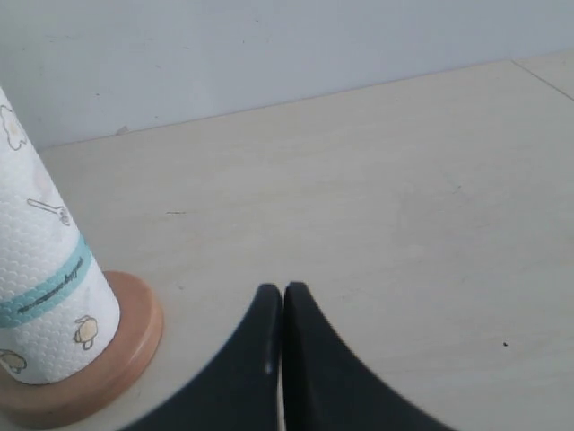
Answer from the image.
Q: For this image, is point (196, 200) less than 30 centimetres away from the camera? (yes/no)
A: No.
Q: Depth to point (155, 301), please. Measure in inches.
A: ~13.8 inches.
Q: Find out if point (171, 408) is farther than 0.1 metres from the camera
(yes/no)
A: No.
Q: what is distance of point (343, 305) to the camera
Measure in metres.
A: ~0.333 metres.
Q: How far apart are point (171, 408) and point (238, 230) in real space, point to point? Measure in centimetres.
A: ~36.9 centimetres.
